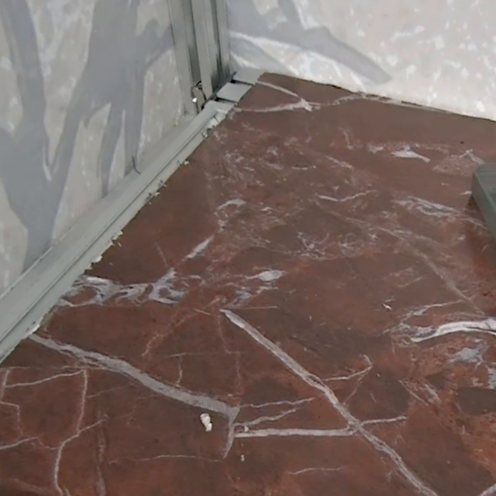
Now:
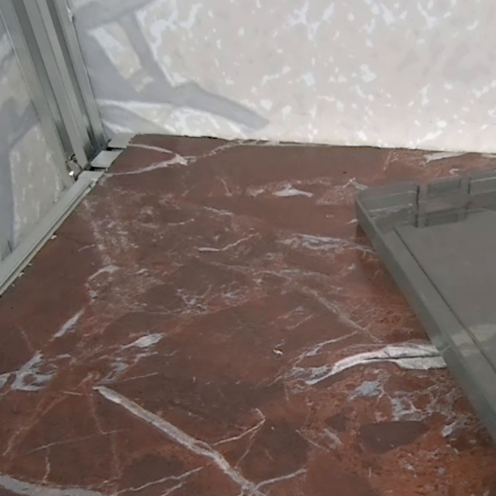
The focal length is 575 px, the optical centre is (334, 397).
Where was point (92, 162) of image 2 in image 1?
[217, 92]
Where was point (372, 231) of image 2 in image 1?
[486, 206]
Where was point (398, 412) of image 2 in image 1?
[494, 381]
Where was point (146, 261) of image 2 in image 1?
[270, 200]
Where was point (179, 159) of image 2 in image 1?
[304, 104]
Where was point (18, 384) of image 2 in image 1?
[154, 295]
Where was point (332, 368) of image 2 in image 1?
[436, 330]
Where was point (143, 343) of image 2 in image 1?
[265, 277]
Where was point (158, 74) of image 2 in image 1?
[293, 15]
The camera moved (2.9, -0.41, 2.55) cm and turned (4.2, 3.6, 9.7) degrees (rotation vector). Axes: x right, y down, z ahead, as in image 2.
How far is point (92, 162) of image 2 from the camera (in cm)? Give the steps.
Match in image 1: (217, 92)
Lens distortion: small, but non-square pixels can throw off triangulation
Depth by eye ≈ 43.0 cm
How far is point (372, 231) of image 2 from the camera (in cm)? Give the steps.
Match in image 1: (486, 206)
Lens distortion: small, but non-square pixels can throw off triangulation
Depth by eye ≈ 30.0 cm
